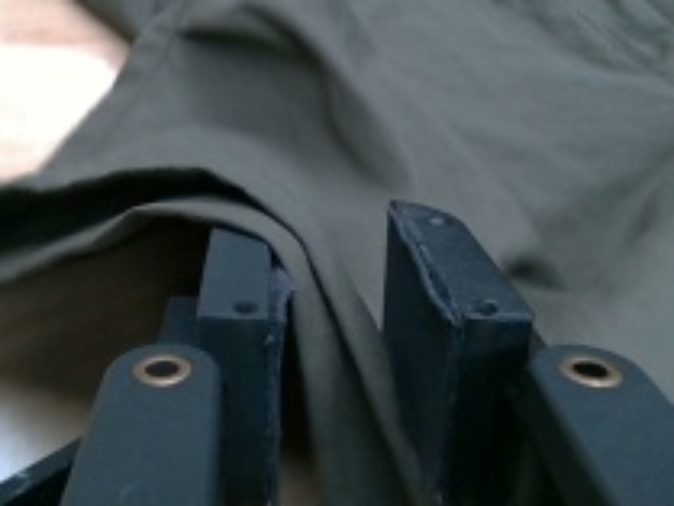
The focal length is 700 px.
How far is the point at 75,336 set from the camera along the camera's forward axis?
18.2 cm

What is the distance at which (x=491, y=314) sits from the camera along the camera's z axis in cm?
7.9

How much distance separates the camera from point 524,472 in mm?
76

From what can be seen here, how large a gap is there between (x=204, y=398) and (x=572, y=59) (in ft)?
0.944

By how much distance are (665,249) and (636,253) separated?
0.039ft

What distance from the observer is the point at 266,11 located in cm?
23.1

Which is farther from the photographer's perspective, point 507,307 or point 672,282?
point 672,282

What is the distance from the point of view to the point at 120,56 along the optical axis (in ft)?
0.787

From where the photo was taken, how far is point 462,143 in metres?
0.260

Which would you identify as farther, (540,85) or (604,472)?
(540,85)

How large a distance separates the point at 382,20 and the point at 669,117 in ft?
0.415

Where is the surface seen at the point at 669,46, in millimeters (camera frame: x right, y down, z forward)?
(151, -95, 330)

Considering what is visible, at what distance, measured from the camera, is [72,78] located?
227 mm

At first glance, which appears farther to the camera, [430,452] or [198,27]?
[198,27]

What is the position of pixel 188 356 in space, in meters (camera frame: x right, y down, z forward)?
(-0.016, 0.011, 0.073)

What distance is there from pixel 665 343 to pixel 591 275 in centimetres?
3.1

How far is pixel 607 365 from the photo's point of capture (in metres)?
0.075

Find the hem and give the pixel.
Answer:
(304, 288)
